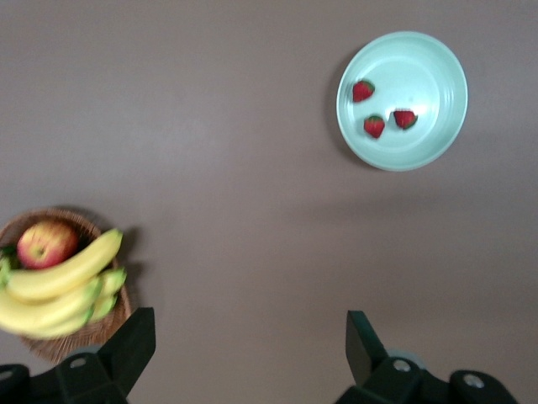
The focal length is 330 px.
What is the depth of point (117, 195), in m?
0.53
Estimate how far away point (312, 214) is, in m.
0.54
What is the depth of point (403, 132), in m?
0.52
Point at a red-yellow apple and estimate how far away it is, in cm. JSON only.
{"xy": [46, 244], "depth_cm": 47.8}
